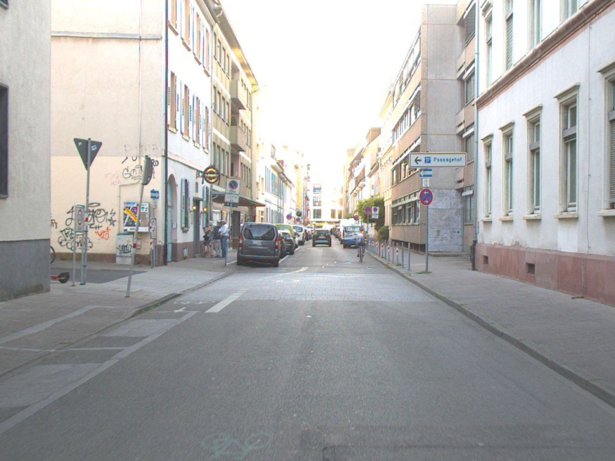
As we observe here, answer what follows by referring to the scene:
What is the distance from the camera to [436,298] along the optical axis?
18.1m

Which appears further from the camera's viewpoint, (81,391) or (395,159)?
(395,159)

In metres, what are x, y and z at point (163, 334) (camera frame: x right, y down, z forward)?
(-2.13, 1.48, 11.98)

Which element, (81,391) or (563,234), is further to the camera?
(563,234)

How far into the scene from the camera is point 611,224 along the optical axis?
14775 millimetres

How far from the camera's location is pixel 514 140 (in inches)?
888

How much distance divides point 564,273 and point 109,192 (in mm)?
18055

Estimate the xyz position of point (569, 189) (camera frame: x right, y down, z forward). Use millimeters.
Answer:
(6033, -906, 17903)

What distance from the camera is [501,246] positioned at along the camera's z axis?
2411cm

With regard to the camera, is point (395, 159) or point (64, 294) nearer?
point (64, 294)

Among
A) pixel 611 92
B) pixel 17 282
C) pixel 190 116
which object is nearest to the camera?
pixel 611 92

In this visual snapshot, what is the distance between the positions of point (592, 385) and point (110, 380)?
493cm

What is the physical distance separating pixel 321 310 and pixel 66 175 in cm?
1751

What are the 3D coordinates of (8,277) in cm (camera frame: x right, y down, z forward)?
(-572, 86, 1566)

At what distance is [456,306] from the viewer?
53.2ft

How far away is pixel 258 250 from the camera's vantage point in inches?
1320

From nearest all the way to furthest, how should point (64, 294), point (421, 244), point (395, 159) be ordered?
point (64, 294) → point (421, 244) → point (395, 159)

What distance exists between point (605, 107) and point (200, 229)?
25.5m

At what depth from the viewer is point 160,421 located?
6583 mm

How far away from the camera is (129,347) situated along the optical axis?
10.7 m

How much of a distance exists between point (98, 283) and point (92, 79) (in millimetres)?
11153

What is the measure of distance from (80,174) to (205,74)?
461 inches

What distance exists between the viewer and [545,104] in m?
19.5
